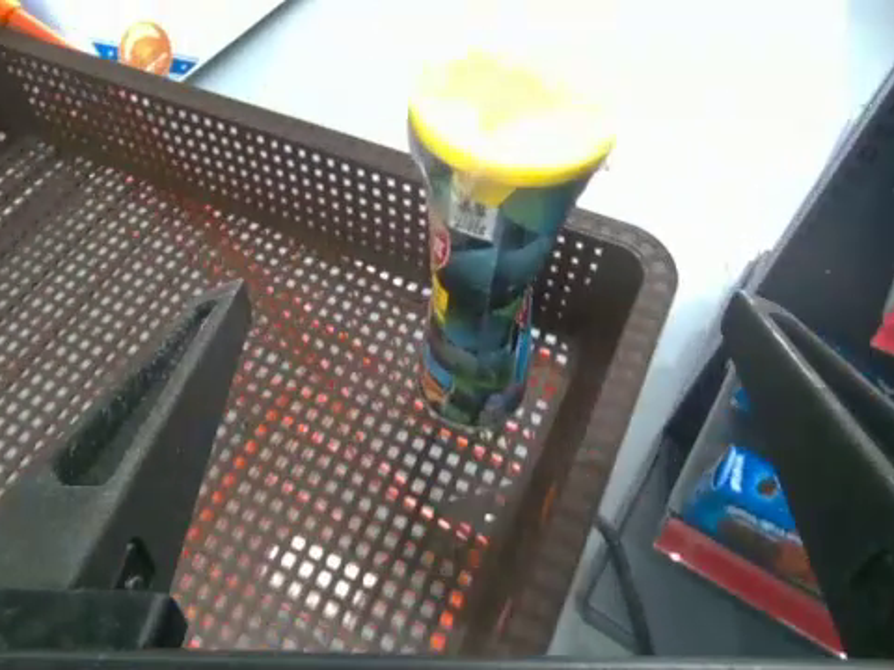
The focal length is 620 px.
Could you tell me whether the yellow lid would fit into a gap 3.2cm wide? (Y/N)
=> N
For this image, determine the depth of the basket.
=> 47.4cm from the camera.
